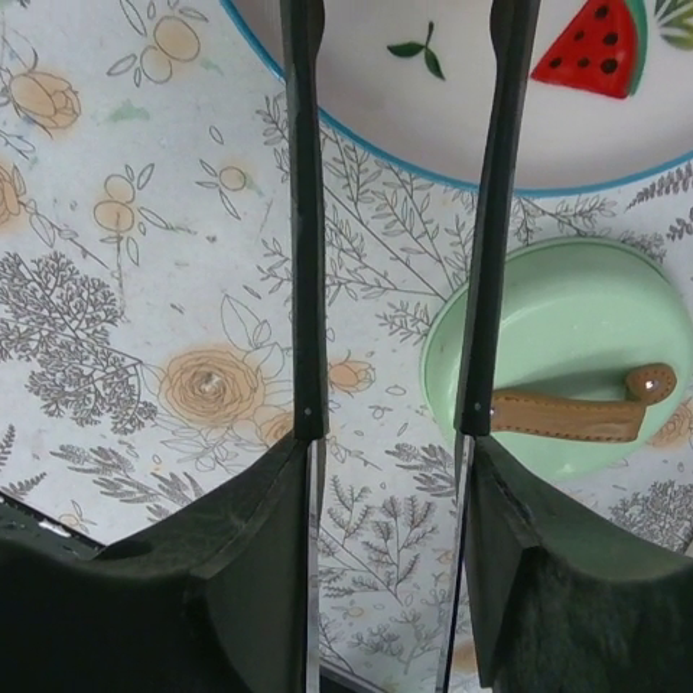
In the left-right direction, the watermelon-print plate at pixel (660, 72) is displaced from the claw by 83 mm to the right.
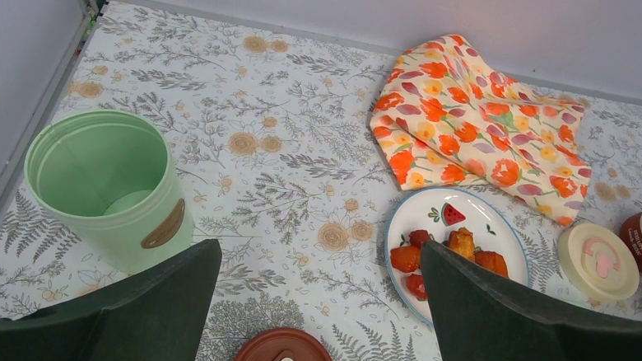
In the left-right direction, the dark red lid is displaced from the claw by 48 mm to the left.
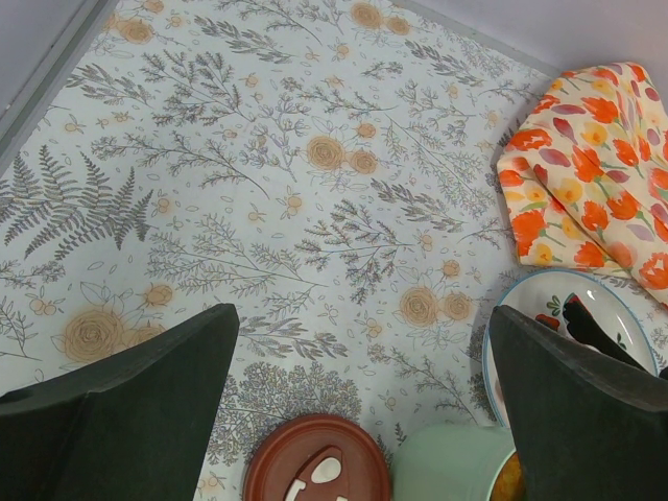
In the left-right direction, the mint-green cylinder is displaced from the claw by 56 mm to the right.
